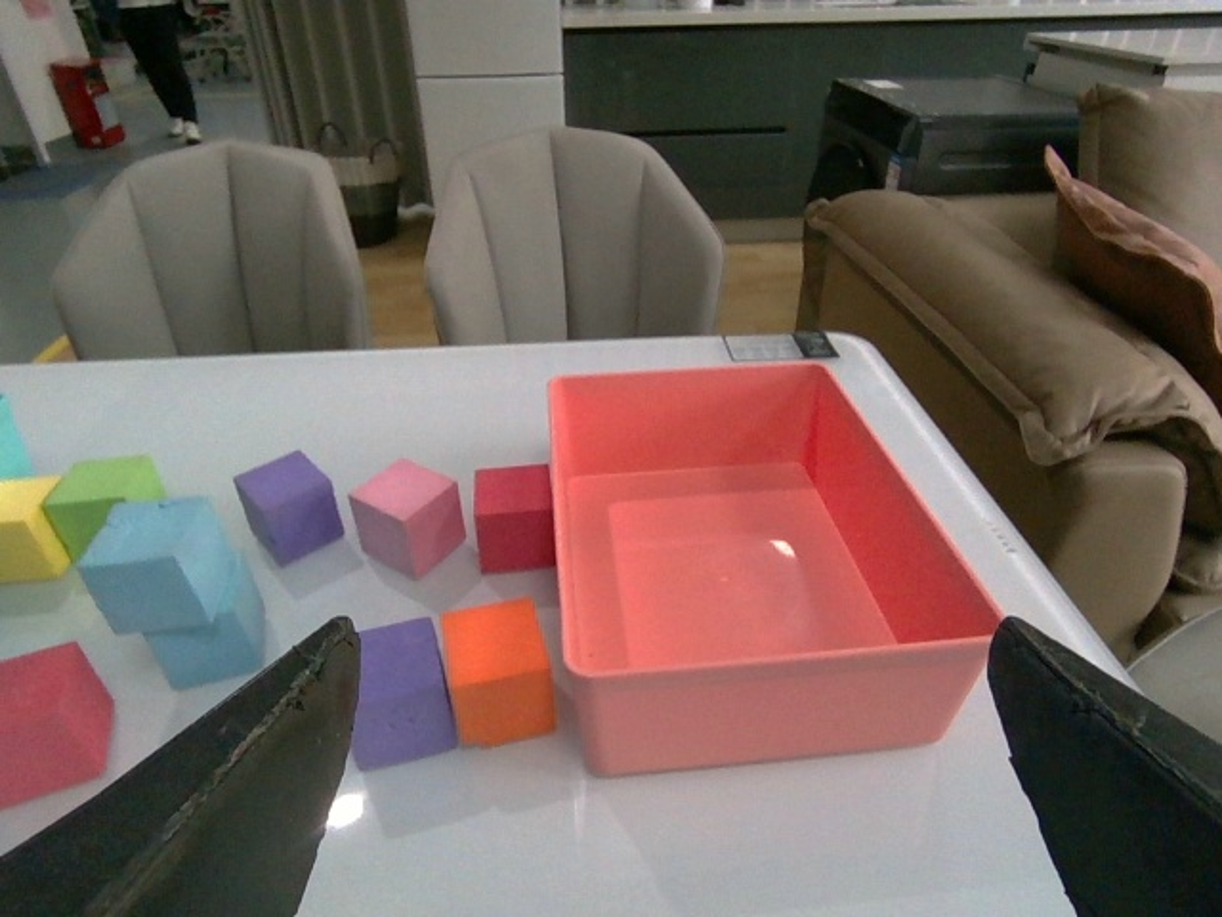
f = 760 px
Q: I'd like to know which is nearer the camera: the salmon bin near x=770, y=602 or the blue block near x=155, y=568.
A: the blue block
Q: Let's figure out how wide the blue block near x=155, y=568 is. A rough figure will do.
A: 9 centimeters
